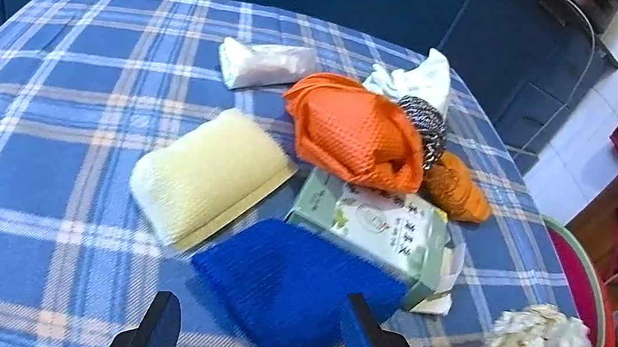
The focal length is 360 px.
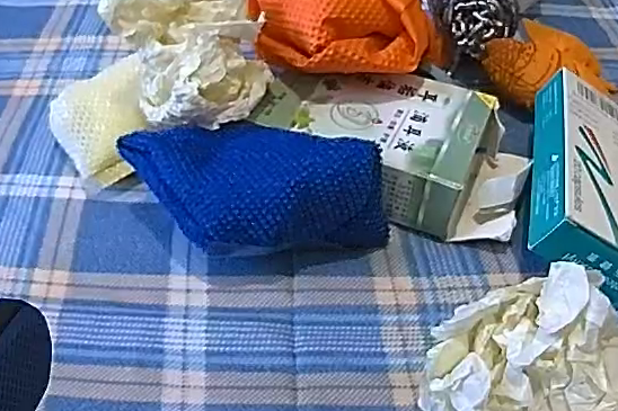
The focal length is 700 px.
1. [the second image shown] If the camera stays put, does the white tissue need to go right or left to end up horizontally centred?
left
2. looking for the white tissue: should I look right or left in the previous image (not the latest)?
right
